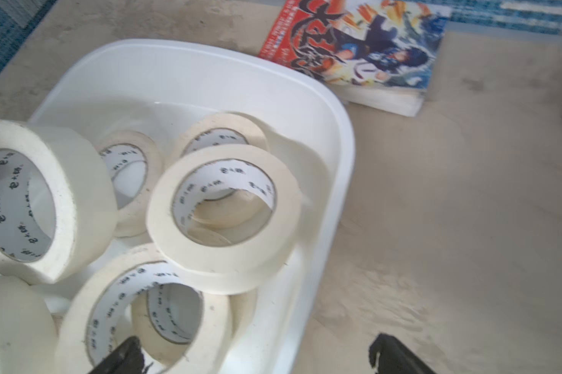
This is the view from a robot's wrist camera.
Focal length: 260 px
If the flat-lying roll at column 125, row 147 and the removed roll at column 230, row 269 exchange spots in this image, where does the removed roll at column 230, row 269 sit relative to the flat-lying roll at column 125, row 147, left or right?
left
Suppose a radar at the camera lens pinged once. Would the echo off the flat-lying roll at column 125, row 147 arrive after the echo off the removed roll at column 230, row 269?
yes
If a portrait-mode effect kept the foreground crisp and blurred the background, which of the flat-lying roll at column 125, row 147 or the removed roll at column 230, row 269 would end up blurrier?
the flat-lying roll
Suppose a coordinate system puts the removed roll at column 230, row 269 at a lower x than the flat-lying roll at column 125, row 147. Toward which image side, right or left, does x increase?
left
